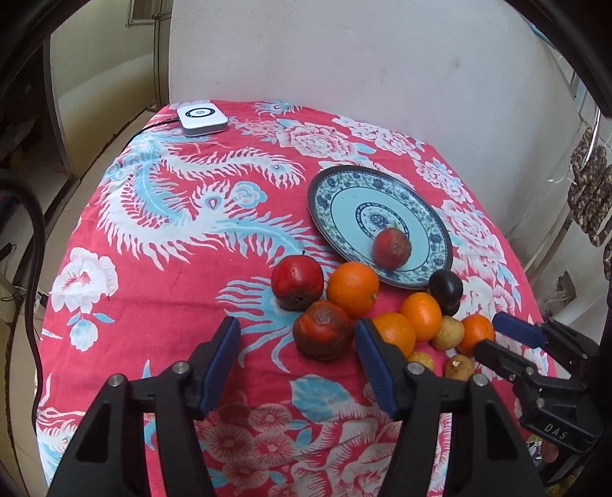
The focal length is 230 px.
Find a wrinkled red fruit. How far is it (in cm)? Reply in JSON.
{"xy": [392, 247], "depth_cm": 15.5}
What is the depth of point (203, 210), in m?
0.175
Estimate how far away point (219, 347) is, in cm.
8.8
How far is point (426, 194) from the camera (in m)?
0.272
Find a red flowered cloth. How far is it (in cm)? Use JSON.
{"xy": [172, 249], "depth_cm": 15.0}
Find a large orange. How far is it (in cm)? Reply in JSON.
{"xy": [353, 284], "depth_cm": 12.9}
